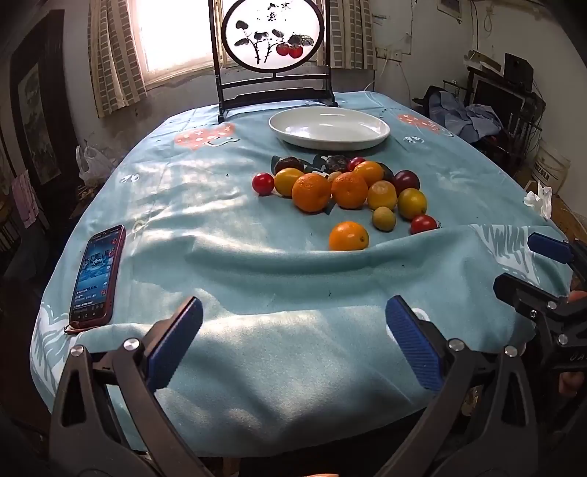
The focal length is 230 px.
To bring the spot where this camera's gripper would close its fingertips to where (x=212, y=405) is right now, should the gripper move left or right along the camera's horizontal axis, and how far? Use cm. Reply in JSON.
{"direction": "left", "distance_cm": 5.6}

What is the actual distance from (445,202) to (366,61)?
109.7cm

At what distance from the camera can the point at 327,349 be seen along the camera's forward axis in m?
0.137

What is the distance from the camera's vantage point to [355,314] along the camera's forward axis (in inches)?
6.22

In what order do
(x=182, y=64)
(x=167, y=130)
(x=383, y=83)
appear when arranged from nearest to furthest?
(x=167, y=130), (x=182, y=64), (x=383, y=83)

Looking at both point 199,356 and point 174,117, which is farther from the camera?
point 174,117

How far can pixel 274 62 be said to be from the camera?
0.534 meters

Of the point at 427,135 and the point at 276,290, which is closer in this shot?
the point at 276,290

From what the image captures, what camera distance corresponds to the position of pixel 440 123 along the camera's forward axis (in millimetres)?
952

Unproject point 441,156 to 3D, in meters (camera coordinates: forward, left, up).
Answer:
(0.364, -0.299, 0.153)

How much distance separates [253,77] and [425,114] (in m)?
1.045

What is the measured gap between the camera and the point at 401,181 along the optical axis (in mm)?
271

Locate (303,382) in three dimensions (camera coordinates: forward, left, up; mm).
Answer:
(123, -7, -97)

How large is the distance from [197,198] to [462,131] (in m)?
1.241

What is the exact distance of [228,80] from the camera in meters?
1.019

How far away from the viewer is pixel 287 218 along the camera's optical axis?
26.5 centimetres

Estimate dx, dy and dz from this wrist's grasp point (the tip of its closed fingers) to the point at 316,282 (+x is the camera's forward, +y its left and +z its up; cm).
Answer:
(6.8, -2.0, -1.0)

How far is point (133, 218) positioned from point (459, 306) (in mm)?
419

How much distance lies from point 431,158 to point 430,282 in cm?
29.9

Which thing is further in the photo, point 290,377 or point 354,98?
point 354,98

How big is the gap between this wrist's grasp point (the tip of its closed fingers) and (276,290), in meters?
0.068

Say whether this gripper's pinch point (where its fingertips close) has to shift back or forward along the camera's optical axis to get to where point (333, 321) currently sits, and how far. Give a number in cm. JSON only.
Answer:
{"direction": "forward", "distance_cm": 2.3}

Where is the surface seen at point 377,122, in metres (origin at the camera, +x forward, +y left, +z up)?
(0.450, -0.194, 0.255)

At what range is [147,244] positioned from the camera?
0.764ft

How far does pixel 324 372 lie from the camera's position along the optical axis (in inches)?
4.95

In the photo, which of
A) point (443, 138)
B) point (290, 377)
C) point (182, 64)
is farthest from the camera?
point (182, 64)

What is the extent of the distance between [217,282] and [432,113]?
139.4 cm
